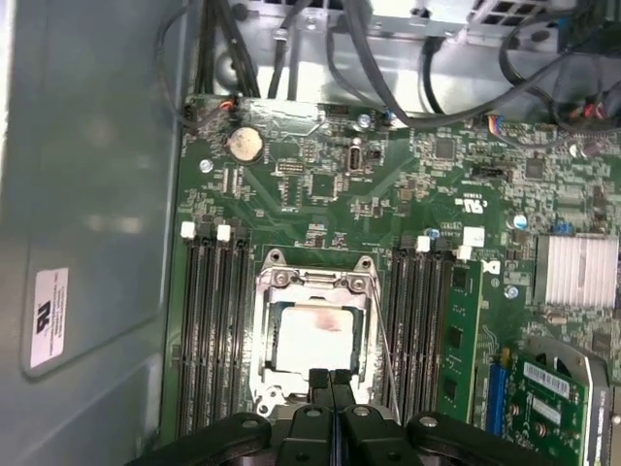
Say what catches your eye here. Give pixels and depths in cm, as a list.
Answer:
- cpu cover (364, 331): 23.2 cm

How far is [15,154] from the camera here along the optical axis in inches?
4.00

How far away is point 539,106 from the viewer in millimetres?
252

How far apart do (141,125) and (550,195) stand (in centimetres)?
24.1

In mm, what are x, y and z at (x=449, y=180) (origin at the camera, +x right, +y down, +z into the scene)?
(88, -36, 239)

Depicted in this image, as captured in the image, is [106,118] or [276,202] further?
[276,202]

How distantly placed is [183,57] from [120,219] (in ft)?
0.389

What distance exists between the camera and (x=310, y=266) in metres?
0.235

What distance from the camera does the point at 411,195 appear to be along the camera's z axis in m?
0.238

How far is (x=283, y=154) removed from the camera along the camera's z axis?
0.236 m

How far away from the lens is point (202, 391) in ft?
0.762

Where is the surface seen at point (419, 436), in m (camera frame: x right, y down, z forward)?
(0.031, 0.055, 0.105)

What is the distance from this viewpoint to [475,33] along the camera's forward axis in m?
0.253

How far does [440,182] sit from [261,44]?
14.7 centimetres

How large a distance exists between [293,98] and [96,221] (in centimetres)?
15.0

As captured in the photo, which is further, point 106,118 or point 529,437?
point 529,437

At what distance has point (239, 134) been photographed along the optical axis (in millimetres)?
230
